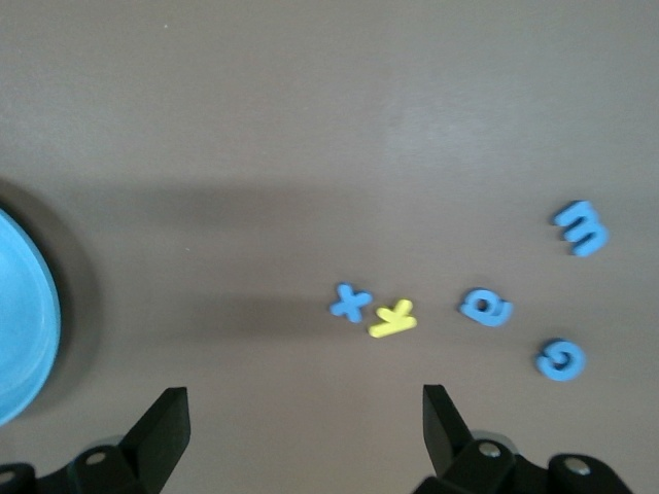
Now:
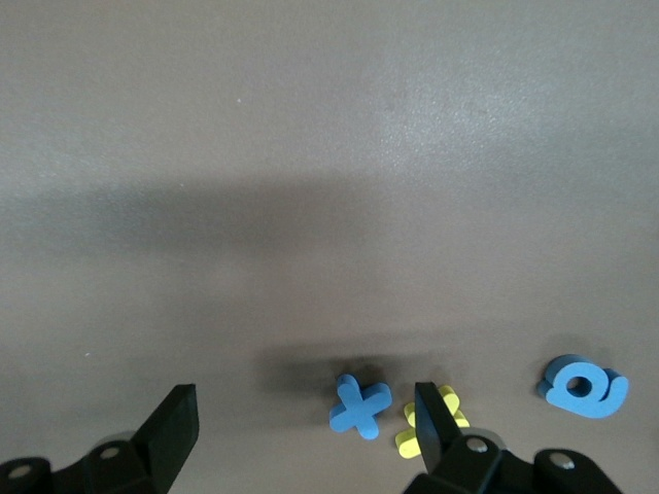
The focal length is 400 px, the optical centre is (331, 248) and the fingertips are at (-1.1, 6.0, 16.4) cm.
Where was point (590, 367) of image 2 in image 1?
[489, 294]
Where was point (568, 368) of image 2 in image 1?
[477, 294]
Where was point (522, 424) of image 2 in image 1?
[446, 327]
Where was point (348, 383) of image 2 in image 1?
[346, 285]
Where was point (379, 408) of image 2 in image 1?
[363, 303]
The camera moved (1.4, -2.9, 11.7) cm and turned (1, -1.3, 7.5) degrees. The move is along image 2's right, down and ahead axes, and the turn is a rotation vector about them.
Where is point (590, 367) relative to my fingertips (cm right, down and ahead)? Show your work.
In image 1: (489, 294)
Lens distortion: small
With the camera's turn undone = (489, 294) rotated by (-1, 1.3, -7.5) degrees = (505, 280)
Parallax in y = 280 - 367 = -87 px
Pixels from centre = 280 - 248 = 32 px
Depth = (focal length * move down - pixels from centre * move ahead) / parallax = (400 * (-2.9) - 32 * 11.7) / (-87) = (-1160 - 374.4) / (-87) = -1534.4 / (-87) = 17.6 cm
Right of the camera = (x - centre x) * depth / focal length = (590 - 331) * 17.6 / 400 = 11.4 cm
Down from the camera = (y - centre y) * depth / focal length = (367 - 248) * 17.6 / 400 = 5.2 cm
From the fingertips = (right, down, depth) - fingertips = (11.4, 5.2, 17.6) - (-1.1, 6.0, 16.4) = (12.5, -0.8, 1.2) cm
Between the fingers? no
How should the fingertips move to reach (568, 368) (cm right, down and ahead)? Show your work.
In image 1: (477, 294)
Lens distortion: small
With the camera's turn undone = (477, 294) rotated by (-1, 1.3, -7.5) degrees = (493, 281)
Parallax in y = 281 - 368 = -87 px
Pixels from centre = 281 - 248 = 33 px
Depth = (focal length * move down - pixels from centre * move ahead) / parallax = (400 * (-2.9) - 33 * 11.7) / (-87) = (-1160 - 386.1) / (-87) = -1546.1 / (-87) = 17.8 cm
Right of the camera: about 10.7 cm
Down from the camera: about 5.4 cm
From the fingertips = (right, down, depth) - fingertips = (10.7, 5.4, 17.8) - (-1.1, 6.0, 16.4) = (11.8, -0.6, 1.4) cm
Between the fingers? no
